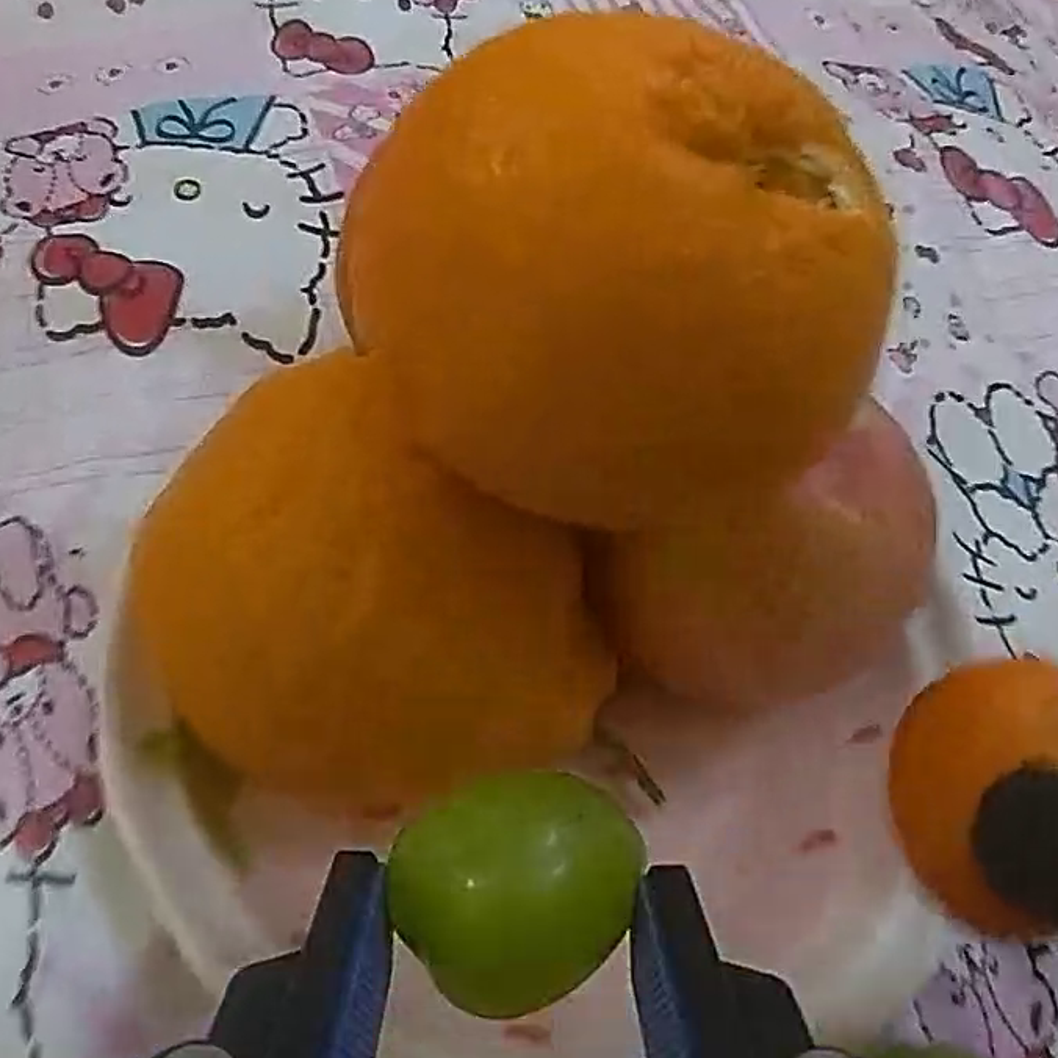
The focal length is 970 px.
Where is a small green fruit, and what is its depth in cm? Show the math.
Pixel: (514, 888)
Edge pixels: (419, 960), (622, 806)
Span in pixels = √((622 - 419)² + (960 - 806)²) = 255 px
True span ≈ 3.2 cm
Distance = focal length · true span / span in pixels = 970 · 3.2 / 255 = 12.2 cm
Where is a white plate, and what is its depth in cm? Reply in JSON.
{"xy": [174, 880], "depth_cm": 16.7}
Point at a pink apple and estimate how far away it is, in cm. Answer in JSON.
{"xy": [784, 582], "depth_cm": 17.3}
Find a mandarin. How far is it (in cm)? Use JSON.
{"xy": [988, 747], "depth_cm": 12.5}
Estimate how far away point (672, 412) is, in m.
0.116
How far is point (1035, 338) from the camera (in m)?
0.295
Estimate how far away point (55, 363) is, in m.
0.234
